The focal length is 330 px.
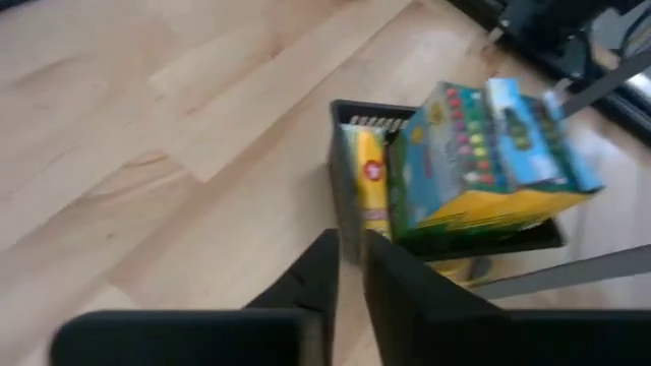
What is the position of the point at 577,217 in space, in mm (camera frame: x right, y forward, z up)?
(247, 319, -32)

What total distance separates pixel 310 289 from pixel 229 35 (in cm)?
29.1

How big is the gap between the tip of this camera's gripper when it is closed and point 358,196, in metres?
0.105

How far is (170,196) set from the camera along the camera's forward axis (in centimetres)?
21.2

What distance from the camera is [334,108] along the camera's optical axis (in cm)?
22.3

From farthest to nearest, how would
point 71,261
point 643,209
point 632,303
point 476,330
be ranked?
point 643,209, point 632,303, point 71,261, point 476,330

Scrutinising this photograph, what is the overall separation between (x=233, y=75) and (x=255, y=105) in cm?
3.5

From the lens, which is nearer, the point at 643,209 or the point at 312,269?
the point at 312,269

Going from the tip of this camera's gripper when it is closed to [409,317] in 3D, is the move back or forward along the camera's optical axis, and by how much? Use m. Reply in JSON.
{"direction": "back", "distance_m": 0.042}

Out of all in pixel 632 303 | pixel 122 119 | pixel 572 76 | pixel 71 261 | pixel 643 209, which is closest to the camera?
pixel 71 261

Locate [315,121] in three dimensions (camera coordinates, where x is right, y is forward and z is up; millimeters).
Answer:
(-7, 277, 53)

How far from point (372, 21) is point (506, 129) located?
248mm

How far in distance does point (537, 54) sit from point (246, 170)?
411mm

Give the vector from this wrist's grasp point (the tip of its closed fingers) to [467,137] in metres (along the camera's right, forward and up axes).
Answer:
(0.068, 0.070, 0.044)

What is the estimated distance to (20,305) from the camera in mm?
164

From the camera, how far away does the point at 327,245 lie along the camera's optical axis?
0.294ft

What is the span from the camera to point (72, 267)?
0.582 feet

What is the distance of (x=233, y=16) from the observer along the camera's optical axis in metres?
0.309

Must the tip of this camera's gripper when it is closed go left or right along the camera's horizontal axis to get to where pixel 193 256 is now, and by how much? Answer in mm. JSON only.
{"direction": "left", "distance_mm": 90}

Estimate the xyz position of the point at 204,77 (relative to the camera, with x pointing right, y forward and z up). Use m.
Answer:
(-0.097, 0.265, 0.086)

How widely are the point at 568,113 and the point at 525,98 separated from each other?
0.663 ft

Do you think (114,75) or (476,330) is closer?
(476,330)

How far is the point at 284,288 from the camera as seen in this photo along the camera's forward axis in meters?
0.065

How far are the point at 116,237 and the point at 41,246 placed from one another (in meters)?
0.036

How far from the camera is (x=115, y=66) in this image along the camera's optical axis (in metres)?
0.246

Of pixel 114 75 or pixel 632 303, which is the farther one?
pixel 632 303

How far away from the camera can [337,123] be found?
22.0cm
